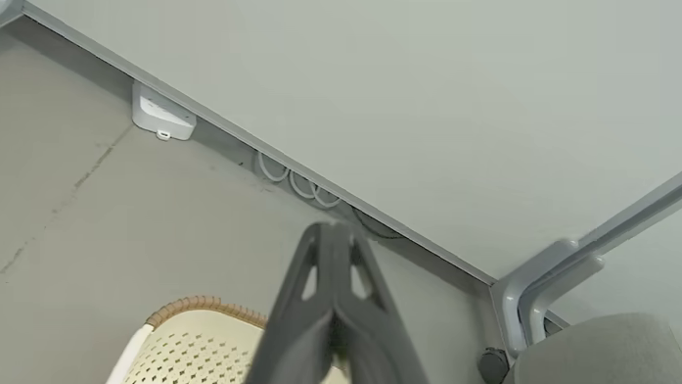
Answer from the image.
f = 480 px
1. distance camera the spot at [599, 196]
79.0 cm.
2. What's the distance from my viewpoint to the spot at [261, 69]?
69.3 cm.
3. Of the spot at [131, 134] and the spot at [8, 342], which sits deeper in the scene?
The spot at [131, 134].
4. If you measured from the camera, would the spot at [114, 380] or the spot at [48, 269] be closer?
The spot at [114, 380].
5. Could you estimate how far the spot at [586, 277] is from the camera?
90.9 cm.
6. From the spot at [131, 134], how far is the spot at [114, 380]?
49.0 cm.
